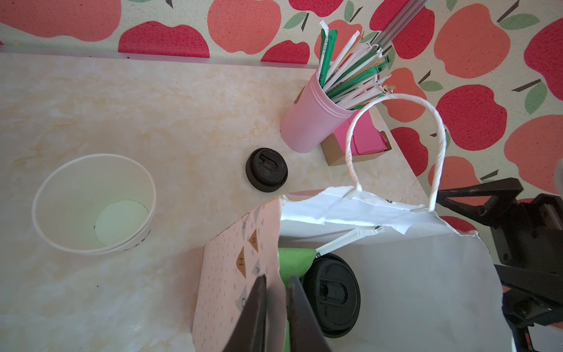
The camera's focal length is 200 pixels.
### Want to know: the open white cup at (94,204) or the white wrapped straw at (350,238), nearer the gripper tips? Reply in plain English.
The hand is nearer to either the open white cup at (94,204) or the white wrapped straw at (350,238), and that one is the white wrapped straw.

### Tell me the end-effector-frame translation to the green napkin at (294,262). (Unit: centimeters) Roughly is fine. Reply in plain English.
In the gripper's frame, the offset from the fingertips to the green napkin at (294,262) is 2 centimetres right, 10 centimetres down and 10 centimetres forward.

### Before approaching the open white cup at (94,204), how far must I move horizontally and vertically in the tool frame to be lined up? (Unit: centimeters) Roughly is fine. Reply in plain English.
The alignment correction needed for the open white cup at (94,204) in the gripper's own frame is 22 centimetres left and 5 centimetres down.

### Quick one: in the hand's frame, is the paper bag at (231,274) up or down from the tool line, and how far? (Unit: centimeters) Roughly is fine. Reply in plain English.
In gripper coordinates, the vertical correction needed to align with the paper bag at (231,274) is 4 centimetres down.

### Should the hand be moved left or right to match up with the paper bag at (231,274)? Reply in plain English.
For alignment with the paper bag at (231,274), the direction of travel is left.

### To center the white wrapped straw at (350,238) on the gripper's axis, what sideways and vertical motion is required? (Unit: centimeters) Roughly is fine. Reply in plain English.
To line the gripper up with the white wrapped straw at (350,238) in its own frame, it should move 8 centimetres right and 7 centimetres down.

